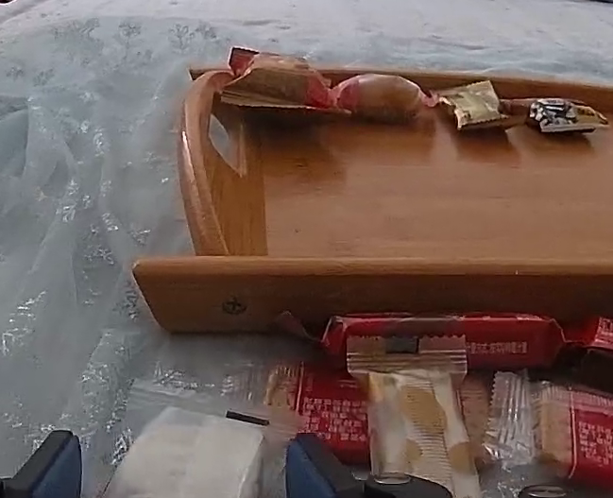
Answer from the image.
How far is pixel [96, 248] located from pixel [343, 417] (mm)? Just the number.
112
Is it the case that pixel [77, 116] is closer to the camera than pixel [96, 248]?
No
Which sits closer to the camera, pixel [343, 417] or pixel [110, 21], in this frame?
pixel [343, 417]
Pick the farther one: pixel [323, 249] or pixel [377, 339].
pixel [323, 249]
